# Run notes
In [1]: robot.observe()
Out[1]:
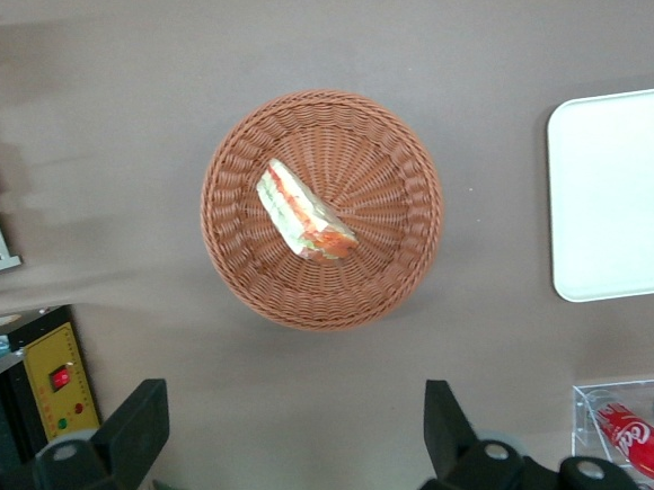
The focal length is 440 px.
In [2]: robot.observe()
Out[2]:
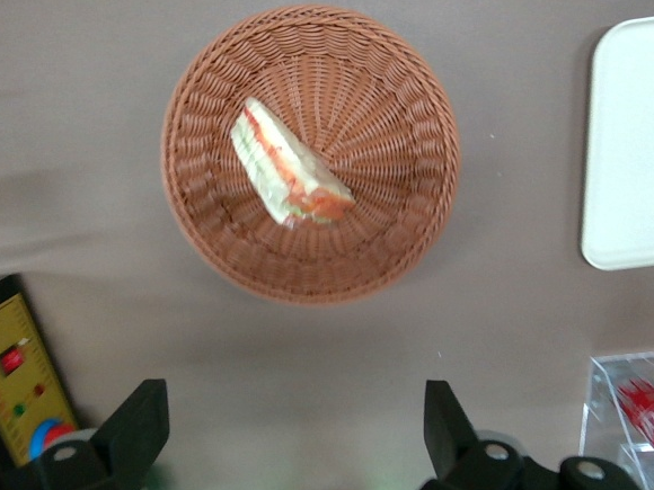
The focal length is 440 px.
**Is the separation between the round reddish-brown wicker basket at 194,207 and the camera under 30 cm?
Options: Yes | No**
No

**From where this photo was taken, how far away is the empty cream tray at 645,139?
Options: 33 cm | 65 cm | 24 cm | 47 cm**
47 cm

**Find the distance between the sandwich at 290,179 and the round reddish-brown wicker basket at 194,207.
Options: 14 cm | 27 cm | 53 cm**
14 cm

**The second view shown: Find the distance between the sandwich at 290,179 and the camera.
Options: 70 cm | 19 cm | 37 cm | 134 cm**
37 cm

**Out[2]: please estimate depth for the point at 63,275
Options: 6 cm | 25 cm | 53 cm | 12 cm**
53 cm

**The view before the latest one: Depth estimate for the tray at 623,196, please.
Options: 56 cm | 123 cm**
56 cm

